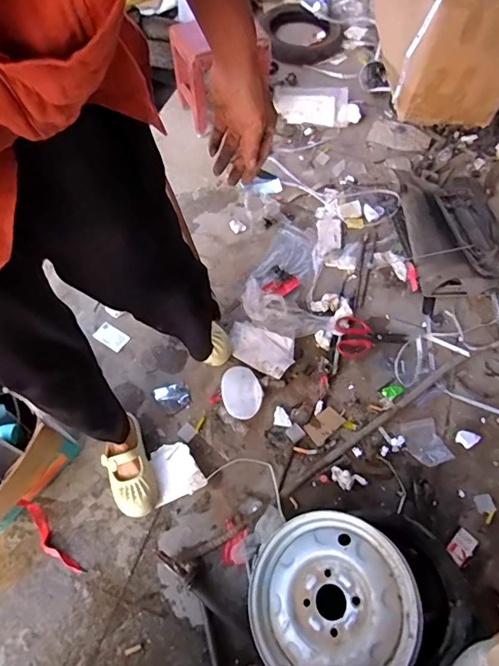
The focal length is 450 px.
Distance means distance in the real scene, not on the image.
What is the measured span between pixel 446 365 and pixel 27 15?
120.3 cm

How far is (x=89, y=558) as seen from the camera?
0.985 m

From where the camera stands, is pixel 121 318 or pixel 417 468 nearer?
pixel 417 468

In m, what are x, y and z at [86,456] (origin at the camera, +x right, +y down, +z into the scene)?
(-0.387, 0.293, 1.068)

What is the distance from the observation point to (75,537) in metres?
1.002

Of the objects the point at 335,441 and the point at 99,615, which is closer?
the point at 99,615

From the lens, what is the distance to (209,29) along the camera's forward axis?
0.456 metres

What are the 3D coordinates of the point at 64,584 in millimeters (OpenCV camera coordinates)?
(-395, 538, 957)

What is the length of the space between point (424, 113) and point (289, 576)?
136.1 cm

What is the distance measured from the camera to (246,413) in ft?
3.641

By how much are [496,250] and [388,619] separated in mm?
1000

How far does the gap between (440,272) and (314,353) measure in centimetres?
43.8

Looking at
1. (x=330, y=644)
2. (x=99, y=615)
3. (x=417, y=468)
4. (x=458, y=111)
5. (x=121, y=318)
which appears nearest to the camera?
(x=330, y=644)

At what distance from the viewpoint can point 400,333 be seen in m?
1.239

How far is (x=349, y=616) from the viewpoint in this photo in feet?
2.704

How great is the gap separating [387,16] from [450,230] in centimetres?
68.1

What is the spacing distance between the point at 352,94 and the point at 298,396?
46.76 inches

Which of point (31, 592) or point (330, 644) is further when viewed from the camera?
point (31, 592)

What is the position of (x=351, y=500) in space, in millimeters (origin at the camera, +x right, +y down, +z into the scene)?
(242, 396, 1054)

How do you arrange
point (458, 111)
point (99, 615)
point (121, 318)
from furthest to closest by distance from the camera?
point (458, 111) → point (121, 318) → point (99, 615)

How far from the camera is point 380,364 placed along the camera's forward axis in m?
1.192

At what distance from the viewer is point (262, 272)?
1.320 metres

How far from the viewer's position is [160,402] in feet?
3.788
